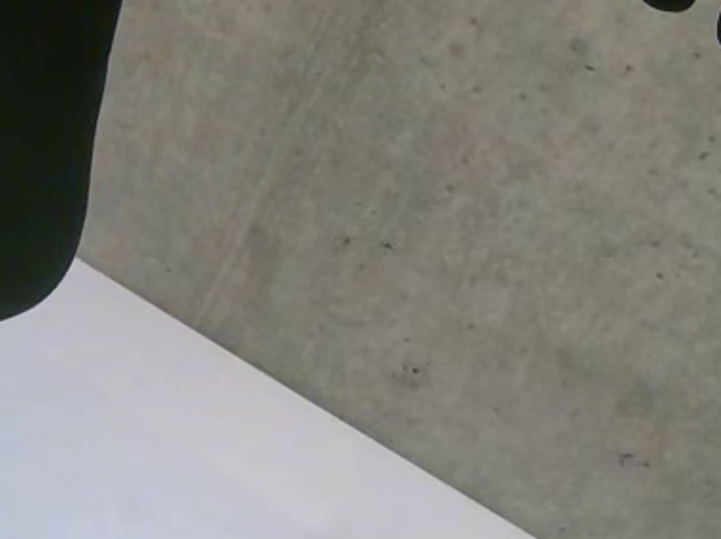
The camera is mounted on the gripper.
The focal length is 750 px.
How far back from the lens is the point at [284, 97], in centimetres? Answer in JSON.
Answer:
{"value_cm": 69.6}
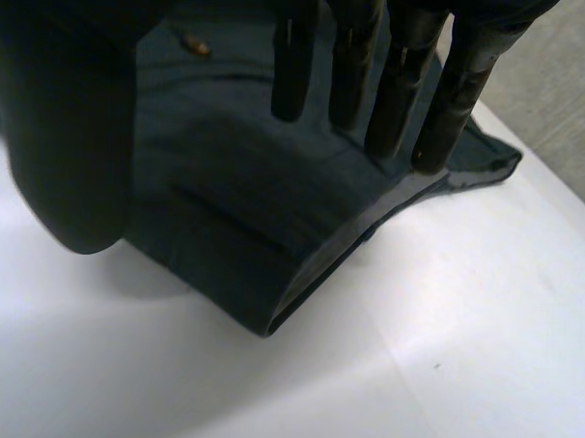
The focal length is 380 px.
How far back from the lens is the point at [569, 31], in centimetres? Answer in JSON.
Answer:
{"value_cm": 56.4}
